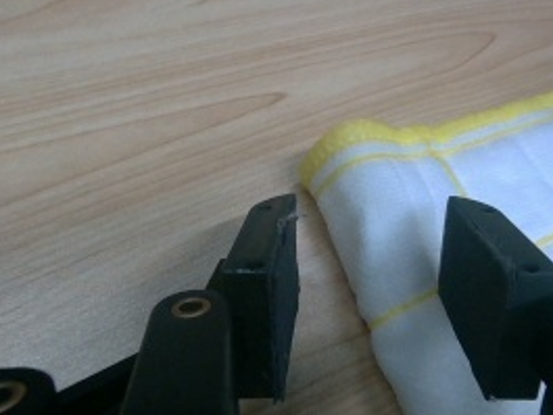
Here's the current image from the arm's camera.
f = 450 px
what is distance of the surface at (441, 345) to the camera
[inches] 3.4 inches
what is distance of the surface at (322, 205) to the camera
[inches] 4.3 inches
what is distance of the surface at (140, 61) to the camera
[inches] 5.6 inches
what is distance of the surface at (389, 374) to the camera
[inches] 3.9 inches
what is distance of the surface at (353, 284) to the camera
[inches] 4.3 inches
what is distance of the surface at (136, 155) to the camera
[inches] 4.9 inches
